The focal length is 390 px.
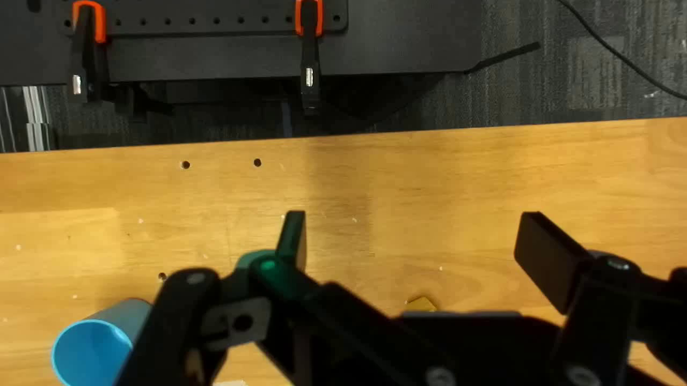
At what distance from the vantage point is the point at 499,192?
1.513 feet

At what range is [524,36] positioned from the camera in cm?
117.3

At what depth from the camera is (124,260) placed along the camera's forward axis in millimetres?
456

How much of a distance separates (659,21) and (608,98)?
267mm

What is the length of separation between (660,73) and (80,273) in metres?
1.526

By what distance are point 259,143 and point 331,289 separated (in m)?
0.373

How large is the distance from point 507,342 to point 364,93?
106.9cm

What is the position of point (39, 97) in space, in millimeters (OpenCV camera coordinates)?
(-883, -280, 1140)

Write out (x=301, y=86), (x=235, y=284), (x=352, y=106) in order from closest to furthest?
(x=235, y=284) < (x=301, y=86) < (x=352, y=106)

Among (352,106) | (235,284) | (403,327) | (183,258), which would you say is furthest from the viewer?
(352,106)

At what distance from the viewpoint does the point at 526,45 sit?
117.6cm

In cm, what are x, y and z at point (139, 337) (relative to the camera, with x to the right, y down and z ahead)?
(-4.4, 3.1, 8.5)

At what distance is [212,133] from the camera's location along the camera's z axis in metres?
1.167

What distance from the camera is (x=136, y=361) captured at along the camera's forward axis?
7.9cm

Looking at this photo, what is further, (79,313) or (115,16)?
(79,313)

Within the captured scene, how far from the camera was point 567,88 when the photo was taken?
1.189 m

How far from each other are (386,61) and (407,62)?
0.024m

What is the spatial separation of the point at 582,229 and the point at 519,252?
0.371 m

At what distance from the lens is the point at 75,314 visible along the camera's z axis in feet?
1.514

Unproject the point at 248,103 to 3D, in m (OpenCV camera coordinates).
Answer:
(-0.286, -0.268, 1.159)

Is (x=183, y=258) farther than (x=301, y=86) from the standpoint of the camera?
Yes

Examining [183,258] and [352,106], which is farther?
[352,106]

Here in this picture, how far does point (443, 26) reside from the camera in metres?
0.439
